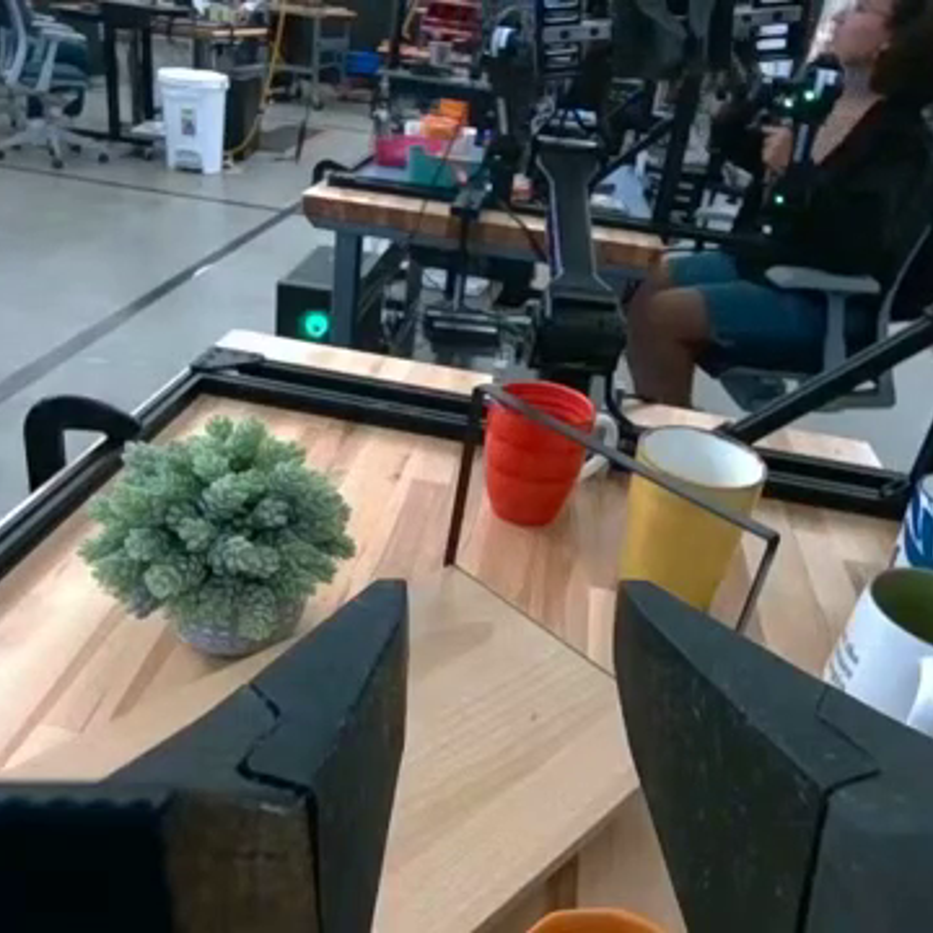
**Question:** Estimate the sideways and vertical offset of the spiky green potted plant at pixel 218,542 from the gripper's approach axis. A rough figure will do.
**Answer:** 14cm left, then 14cm down

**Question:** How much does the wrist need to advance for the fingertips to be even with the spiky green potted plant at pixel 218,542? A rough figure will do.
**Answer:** 33cm

